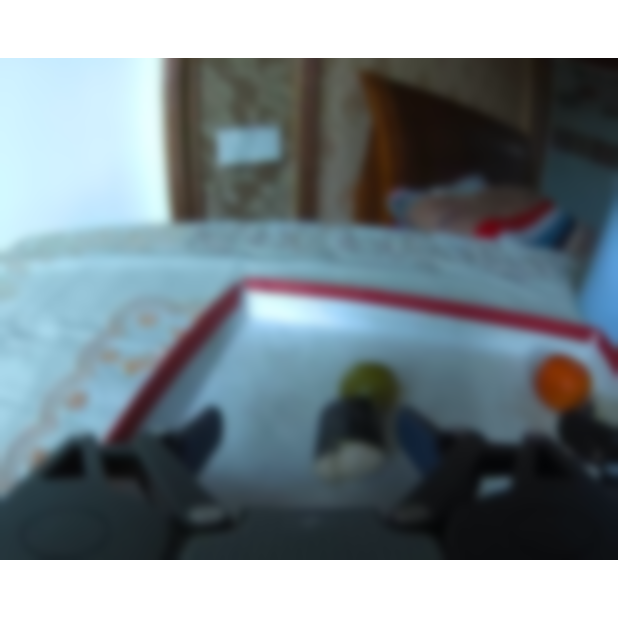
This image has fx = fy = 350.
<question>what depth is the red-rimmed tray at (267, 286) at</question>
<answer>The red-rimmed tray at (267, 286) sits about 26.7 cm away.</answer>
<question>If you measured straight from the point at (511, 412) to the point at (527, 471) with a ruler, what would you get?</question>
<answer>About 15.3 cm, straight-line.</answer>
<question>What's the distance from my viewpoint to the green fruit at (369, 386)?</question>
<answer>Close to 18.1 cm.</answer>
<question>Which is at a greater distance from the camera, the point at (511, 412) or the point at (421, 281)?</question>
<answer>It's the point at (421, 281).</answer>
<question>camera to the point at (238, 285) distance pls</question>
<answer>About 26.1 cm from the camera.</answer>
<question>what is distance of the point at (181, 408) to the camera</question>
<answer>18.8 cm.</answer>
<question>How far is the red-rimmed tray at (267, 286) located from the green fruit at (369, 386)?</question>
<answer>I get 12.1 cm.</answer>
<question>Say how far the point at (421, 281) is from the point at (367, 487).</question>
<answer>About 24.8 cm.</answer>
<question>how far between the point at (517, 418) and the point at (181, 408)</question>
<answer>I get 21.0 cm.</answer>
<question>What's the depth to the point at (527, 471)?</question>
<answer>The depth is 6.5 cm.</answer>
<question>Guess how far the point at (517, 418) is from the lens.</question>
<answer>That's 18.9 cm.</answer>
